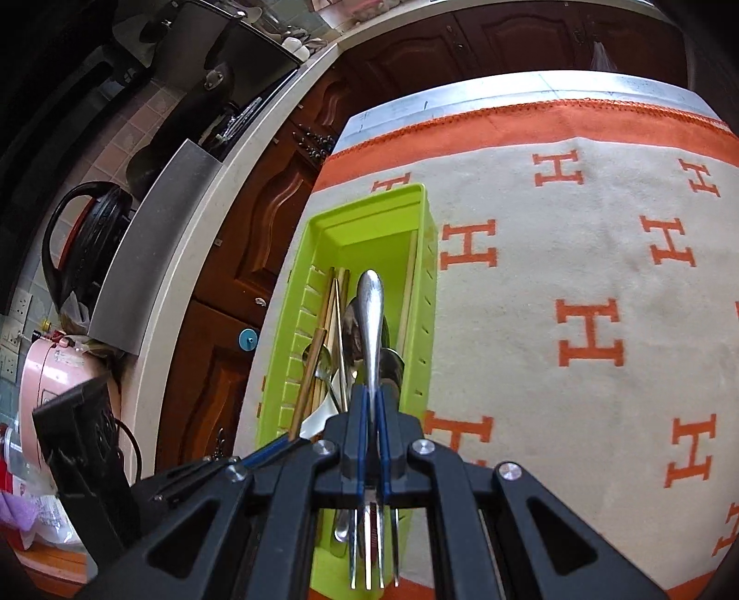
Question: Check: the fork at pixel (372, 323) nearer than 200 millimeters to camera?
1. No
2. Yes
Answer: 2

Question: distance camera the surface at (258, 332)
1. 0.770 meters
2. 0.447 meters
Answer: 2

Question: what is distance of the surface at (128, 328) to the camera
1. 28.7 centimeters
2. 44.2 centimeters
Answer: 1

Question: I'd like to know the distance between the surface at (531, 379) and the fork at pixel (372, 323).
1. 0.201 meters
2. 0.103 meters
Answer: 2

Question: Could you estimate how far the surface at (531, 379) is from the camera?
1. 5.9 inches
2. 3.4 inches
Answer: 1

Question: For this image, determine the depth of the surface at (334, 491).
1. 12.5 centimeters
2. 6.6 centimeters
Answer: 2

